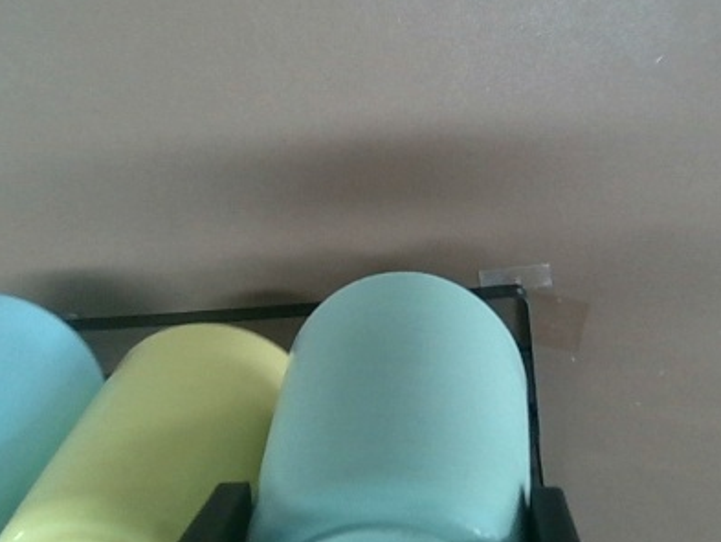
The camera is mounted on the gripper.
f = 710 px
1. In the actual world, the mint cup at <389, 463> is how far from the point at <606, 146>?
A: 387 millimeters
B: 94 millimeters
C: 191 millimeters
C
2. What's the distance from my viewpoint to the point at <298, 316>?
A: 527 millimeters
B: 312 millimeters
C: 185 millimeters
B
3. Depth of the mint cup at <389, 463> from the viewer?
A: 320 millimeters
B: 88 millimeters
C: 135 millimeters
D: 208 millimeters
C
